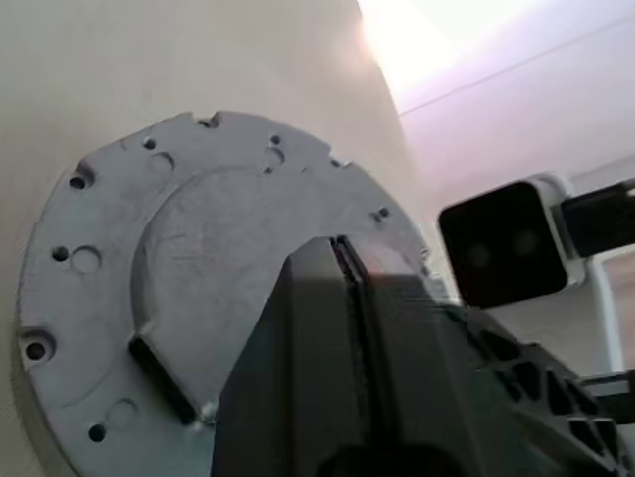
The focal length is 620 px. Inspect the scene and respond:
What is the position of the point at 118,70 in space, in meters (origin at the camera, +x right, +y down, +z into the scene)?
(-0.068, -0.057, 0.200)

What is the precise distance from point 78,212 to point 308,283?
0.059m

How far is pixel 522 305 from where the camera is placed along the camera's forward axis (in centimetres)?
21.2

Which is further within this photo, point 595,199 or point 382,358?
point 595,199

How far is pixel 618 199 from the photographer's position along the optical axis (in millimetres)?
198

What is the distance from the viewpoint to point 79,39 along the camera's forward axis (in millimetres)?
186

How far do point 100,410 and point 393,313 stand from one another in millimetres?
59

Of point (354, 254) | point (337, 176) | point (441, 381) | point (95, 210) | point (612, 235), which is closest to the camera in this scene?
point (441, 381)

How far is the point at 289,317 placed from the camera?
7.1cm

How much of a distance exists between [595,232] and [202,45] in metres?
0.177

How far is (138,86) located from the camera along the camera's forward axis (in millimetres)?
209

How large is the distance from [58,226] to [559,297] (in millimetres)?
159

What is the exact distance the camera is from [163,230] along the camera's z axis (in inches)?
4.54

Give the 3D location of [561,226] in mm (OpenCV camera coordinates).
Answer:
(78, -4, 202)

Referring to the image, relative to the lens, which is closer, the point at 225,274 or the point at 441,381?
the point at 441,381

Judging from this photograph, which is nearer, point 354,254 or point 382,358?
point 382,358

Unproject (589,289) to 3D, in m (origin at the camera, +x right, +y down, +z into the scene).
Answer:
(0.086, 0.016, 0.201)

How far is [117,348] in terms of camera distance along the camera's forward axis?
10.7cm

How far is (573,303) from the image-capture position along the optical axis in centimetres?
20.3

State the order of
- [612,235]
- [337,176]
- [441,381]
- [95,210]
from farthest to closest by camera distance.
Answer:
[612,235], [337,176], [95,210], [441,381]

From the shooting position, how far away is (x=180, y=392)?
10.6 centimetres

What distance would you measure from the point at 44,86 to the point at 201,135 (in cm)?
6.5
